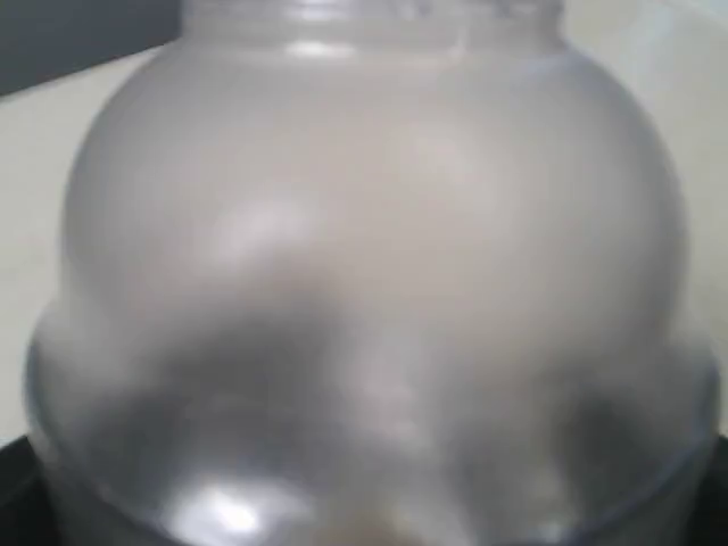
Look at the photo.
What's the range from the camera to the spot at pixel column 32, row 294 (m)? Use a full sentence. -> Measured from the camera, the spot at pixel column 32, row 294 is 0.350 m away.
What is the distance between the camera and the spot at pixel column 34, row 299 (m)? Use a full sentence. -> The z-distance from the camera to the spot at pixel column 34, row 299 is 0.348 m.
If you measured straight from the spot at pixel column 32, row 294 to the spot at pixel column 34, row 299 with a ruler, what would you get (m)? Use a full sentence. -> The estimated distance from the spot at pixel column 34, row 299 to the spot at pixel column 32, row 294 is 0.004 m.
So which is further, the spot at pixel column 29, row 148 or the spot at pixel column 16, row 243? Use a full sentence. -> In terms of distance to the camera, between the spot at pixel column 29, row 148 and the spot at pixel column 16, row 243 the larger belongs to the spot at pixel column 29, row 148.
